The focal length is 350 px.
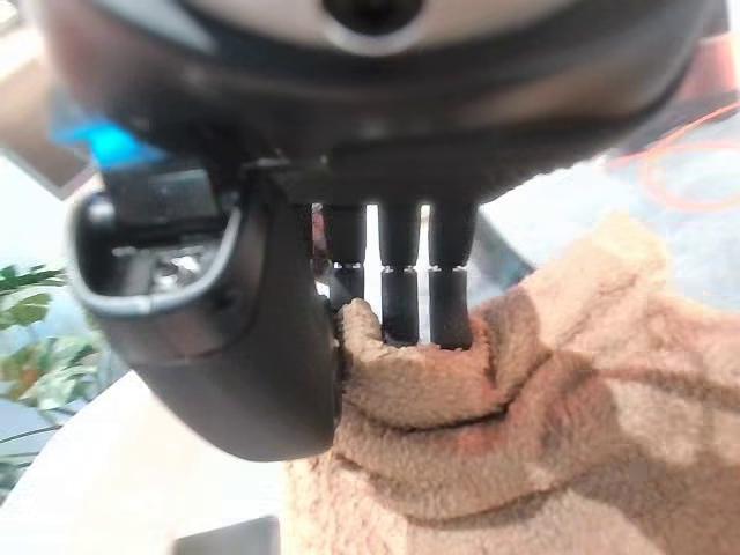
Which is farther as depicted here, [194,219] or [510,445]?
[510,445]

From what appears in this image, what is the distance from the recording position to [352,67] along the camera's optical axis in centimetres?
4.4

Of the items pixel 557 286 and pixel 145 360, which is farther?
pixel 557 286

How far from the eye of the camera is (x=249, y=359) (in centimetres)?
6.8

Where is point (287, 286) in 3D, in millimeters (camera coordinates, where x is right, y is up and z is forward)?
(-16, 0, 70)

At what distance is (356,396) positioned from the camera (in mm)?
96

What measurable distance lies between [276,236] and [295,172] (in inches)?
0.48

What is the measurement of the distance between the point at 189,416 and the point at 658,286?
131mm

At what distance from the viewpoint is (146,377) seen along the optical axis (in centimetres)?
6.7

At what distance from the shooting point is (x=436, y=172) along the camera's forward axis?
61 mm

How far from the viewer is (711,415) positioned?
9.4cm

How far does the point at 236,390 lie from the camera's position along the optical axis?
7.0 centimetres

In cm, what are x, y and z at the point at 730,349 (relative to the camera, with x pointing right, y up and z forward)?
(10.3, -1.8, 9.8)

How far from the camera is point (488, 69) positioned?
0.144 feet

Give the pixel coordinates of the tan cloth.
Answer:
(544,428)

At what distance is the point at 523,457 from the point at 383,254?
0.238 feet

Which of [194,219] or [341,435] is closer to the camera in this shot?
[194,219]
